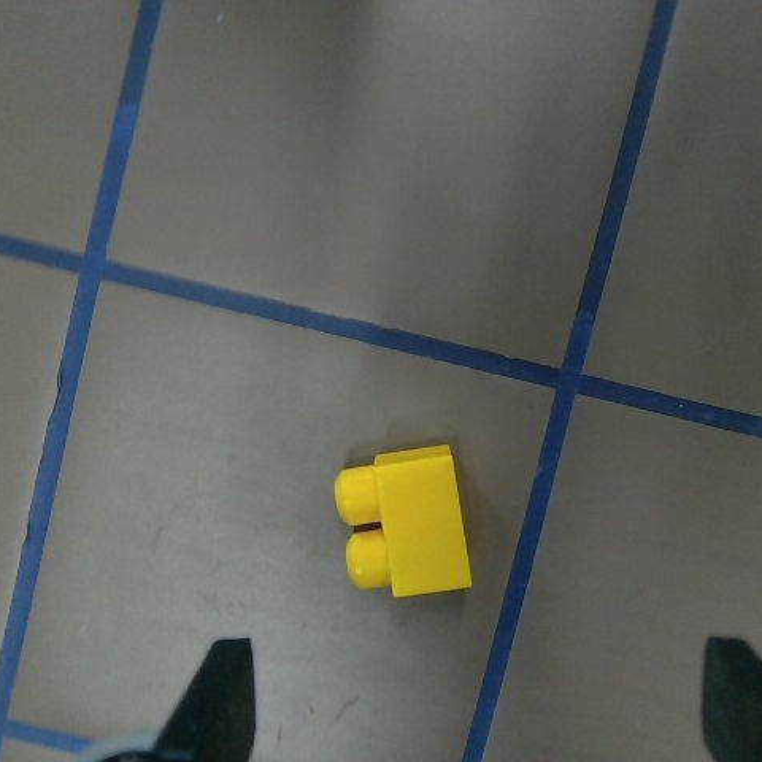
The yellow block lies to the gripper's left.
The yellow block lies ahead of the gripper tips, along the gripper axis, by 17.6 centimetres.
